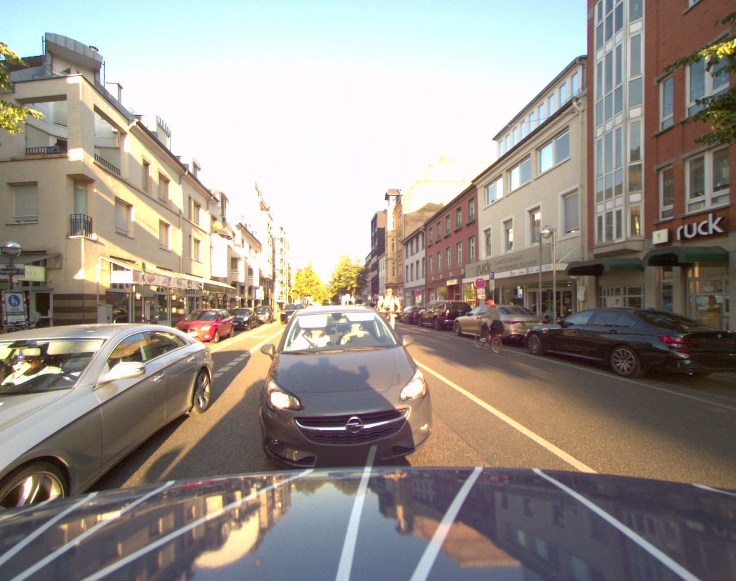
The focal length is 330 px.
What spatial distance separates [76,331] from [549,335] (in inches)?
655

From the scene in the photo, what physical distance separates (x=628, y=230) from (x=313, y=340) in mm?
11905

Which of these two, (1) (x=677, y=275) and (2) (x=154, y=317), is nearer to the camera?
(1) (x=677, y=275)

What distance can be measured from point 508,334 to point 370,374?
724 cm

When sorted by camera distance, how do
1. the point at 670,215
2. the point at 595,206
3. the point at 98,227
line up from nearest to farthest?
1. the point at 670,215
2. the point at 595,206
3. the point at 98,227

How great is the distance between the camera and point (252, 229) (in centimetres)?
4380

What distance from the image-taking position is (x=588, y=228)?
526 inches

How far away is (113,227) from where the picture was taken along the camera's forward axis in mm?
14915

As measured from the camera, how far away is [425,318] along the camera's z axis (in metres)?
21.1

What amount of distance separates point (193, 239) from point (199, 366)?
71.7 feet

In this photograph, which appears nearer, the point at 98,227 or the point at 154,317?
the point at 98,227

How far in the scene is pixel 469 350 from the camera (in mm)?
10970

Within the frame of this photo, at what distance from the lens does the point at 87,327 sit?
12.9 metres

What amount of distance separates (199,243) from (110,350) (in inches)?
970

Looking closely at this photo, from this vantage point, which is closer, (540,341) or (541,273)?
(540,341)

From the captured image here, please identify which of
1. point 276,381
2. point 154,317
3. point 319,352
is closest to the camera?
point 276,381

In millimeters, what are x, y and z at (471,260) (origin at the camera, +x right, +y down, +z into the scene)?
(7636, -2187, 24390)

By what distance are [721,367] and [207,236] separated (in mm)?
28806

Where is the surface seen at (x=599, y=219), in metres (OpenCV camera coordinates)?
(8.63, -2.62, 12.35)

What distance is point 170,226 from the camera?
2013 centimetres

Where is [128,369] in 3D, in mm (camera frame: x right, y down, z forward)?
(-2516, 835, 3423)

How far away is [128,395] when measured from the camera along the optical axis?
2.81 meters

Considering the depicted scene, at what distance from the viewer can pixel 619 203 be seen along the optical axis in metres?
11.5
